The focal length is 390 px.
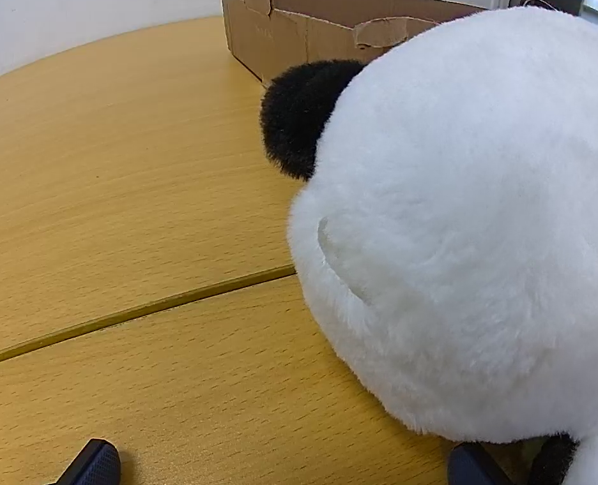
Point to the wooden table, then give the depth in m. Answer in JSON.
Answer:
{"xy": [86, 207], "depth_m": 0.205}

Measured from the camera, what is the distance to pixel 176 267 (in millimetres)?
168

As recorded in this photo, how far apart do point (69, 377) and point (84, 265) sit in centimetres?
6.3

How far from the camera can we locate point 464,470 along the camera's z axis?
0.287 feet

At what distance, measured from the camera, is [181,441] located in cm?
10.9

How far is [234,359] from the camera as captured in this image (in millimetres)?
134

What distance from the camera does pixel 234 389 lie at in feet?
0.41

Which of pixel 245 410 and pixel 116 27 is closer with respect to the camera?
pixel 245 410

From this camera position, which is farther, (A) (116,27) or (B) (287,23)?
(A) (116,27)

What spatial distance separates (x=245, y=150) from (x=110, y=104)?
7.37 inches

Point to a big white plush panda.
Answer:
(521, 221)

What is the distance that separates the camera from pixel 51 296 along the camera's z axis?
0.507 feet

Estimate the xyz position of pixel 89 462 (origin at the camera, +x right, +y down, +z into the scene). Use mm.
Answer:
(-56, 56, 81)

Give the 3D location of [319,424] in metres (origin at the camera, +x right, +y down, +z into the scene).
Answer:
(0.007, 0.058, 0.116)

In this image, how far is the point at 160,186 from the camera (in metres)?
0.22

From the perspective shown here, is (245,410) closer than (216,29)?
Yes

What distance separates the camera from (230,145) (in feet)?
0.83

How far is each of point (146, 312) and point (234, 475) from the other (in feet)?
0.25
